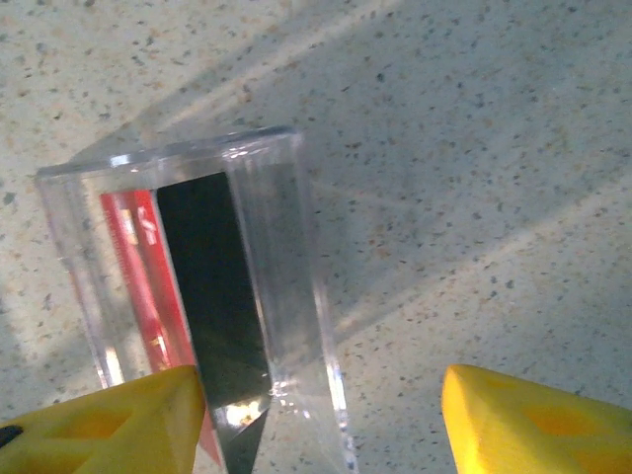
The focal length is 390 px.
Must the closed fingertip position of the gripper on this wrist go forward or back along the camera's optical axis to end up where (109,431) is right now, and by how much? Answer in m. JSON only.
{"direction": "back", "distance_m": 0.022}

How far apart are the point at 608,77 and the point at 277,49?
14.3 centimetres

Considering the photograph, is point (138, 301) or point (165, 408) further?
point (138, 301)

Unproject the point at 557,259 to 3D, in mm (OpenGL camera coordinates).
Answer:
(113, -9, -181)

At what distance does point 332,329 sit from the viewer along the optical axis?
168 millimetres

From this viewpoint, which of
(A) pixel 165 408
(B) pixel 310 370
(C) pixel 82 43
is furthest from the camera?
(B) pixel 310 370

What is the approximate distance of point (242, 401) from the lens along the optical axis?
0.331 ft

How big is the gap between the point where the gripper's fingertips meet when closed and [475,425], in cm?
3.5

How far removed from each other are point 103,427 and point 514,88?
18.0 centimetres

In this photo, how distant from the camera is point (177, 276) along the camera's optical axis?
0.09 meters

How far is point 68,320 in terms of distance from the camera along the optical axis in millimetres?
149

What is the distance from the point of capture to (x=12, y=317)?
0.475ft

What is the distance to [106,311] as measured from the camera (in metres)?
0.15

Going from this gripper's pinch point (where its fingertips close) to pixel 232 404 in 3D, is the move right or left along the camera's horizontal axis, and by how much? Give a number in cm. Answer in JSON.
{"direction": "left", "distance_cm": 2.3}

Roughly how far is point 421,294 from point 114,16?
15.9 cm

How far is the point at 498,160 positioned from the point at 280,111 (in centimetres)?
9.5

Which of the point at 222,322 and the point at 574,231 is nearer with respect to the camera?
the point at 222,322

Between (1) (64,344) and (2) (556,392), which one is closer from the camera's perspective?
(2) (556,392)

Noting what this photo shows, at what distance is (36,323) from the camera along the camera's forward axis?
14.7cm

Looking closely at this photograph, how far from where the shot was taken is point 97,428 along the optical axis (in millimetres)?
72

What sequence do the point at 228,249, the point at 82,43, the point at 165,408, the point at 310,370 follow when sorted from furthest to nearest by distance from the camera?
the point at 310,370 > the point at 82,43 > the point at 228,249 > the point at 165,408

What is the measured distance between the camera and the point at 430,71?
0.501 feet

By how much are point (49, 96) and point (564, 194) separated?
0.692 feet

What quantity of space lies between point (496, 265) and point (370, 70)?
10.2cm

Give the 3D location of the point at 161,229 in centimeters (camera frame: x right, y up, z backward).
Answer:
(-3.4, 0.2, -8.3)

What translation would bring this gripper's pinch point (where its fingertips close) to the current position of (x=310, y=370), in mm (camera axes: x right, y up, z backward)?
(-4, -23, -77)

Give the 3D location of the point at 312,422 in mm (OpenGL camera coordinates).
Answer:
(-2, -83, -176)
